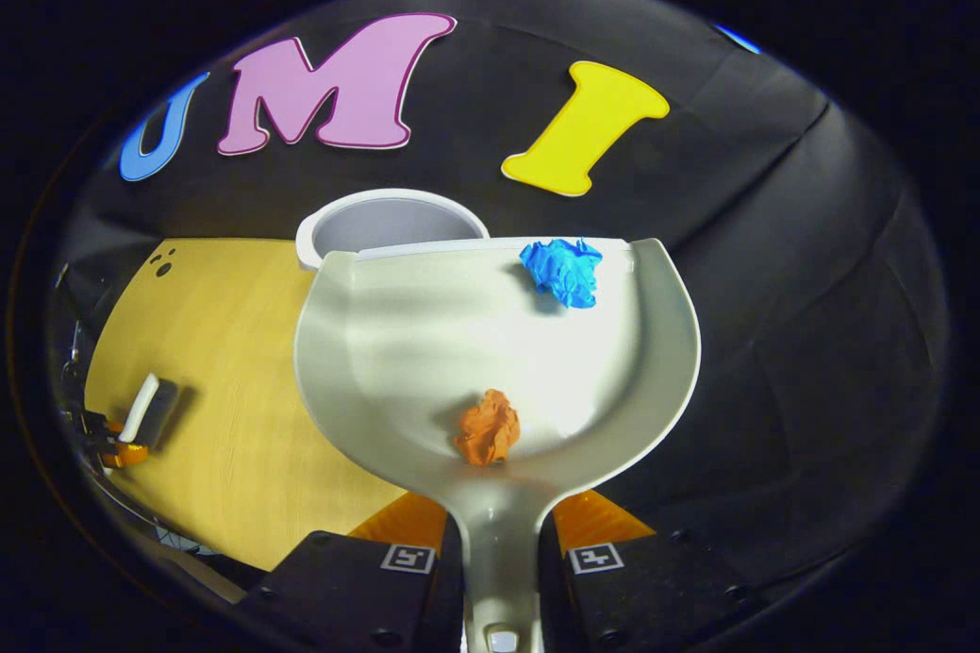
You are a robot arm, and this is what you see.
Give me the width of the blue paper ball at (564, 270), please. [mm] About 38 mm.
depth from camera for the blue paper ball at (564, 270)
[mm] About 155 mm.
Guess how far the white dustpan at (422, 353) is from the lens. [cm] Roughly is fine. About 16 cm.
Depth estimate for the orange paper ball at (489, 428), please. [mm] About 141 mm.
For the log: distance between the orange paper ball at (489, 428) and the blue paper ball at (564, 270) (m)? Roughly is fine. About 0.10 m.
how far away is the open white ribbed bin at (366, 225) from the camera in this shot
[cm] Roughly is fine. About 39 cm.
